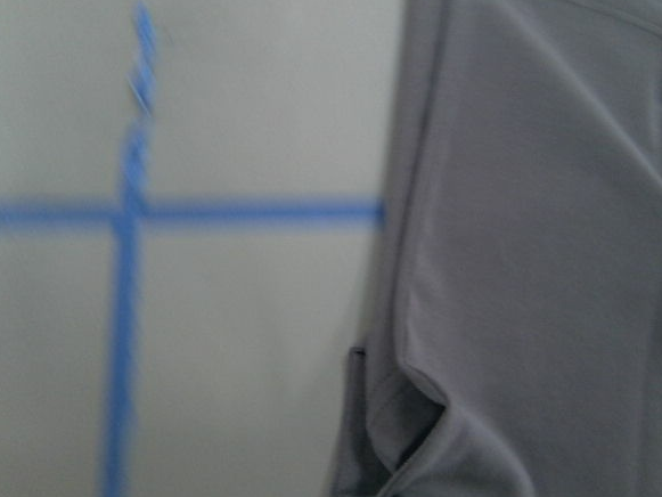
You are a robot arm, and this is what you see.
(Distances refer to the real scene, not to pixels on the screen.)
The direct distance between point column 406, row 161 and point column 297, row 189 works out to 5cm.
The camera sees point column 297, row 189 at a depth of 23cm.
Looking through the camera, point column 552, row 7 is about 27cm away.
